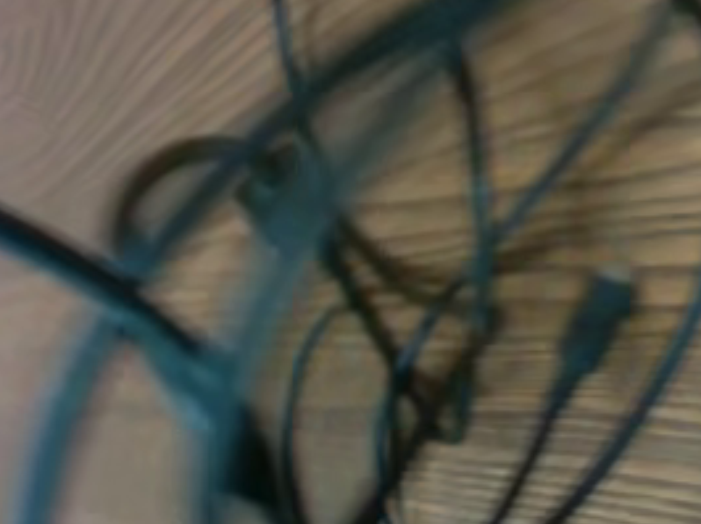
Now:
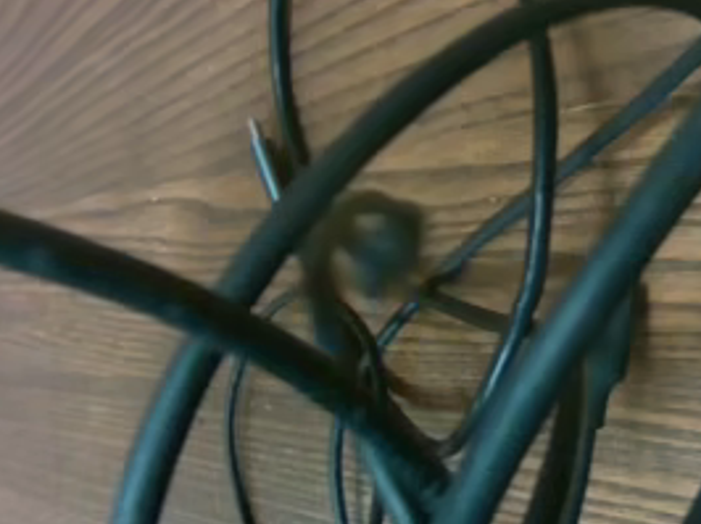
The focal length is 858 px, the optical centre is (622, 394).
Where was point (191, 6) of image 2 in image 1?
[239, 61]
